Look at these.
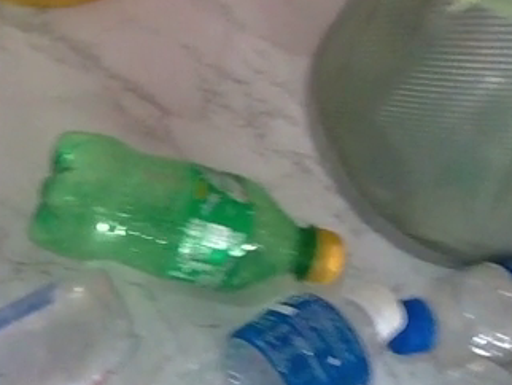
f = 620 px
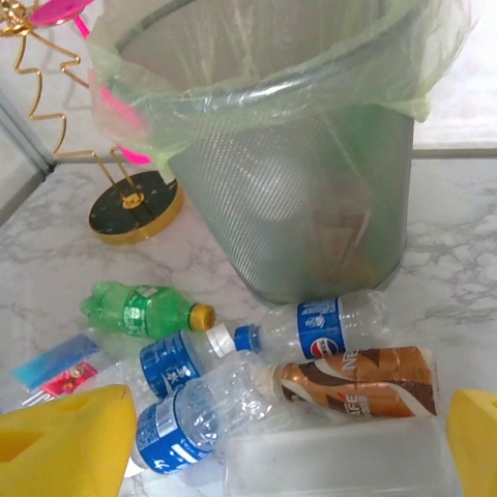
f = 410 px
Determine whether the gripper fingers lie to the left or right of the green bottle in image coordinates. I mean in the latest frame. right
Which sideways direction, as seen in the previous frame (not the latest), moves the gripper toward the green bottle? left
